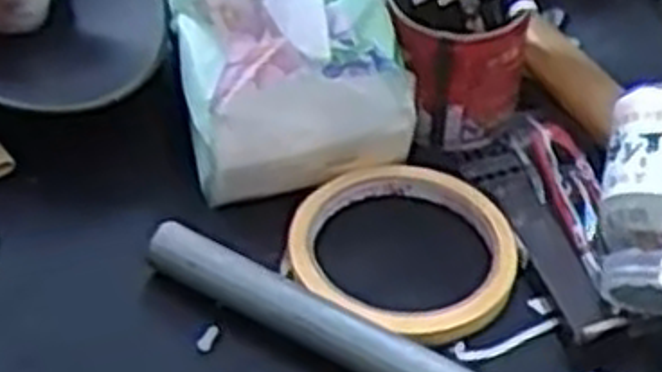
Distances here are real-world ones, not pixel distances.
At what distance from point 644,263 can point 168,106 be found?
0.737 ft

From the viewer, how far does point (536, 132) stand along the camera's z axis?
1.830 feet

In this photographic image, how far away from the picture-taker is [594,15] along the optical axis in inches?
23.49

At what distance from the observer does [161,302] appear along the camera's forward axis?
506 millimetres

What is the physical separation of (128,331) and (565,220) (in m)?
0.192

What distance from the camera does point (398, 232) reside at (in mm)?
547

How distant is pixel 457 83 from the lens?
0.548 m

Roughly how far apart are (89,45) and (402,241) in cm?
17.9

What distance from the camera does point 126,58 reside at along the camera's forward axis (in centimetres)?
55.8

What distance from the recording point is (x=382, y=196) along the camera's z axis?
0.553 metres

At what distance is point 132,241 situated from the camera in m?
0.520

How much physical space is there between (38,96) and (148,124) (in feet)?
0.164

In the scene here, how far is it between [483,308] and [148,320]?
0.134m

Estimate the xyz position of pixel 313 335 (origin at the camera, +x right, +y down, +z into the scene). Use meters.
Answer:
(-0.006, 0.058, 0.481)

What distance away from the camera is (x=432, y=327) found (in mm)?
489

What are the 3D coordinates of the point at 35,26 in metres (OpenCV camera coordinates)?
(-0.147, -0.080, 0.620)

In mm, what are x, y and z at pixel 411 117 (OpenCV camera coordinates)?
(35, -30, 536)

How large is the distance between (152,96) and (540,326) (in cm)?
20.2
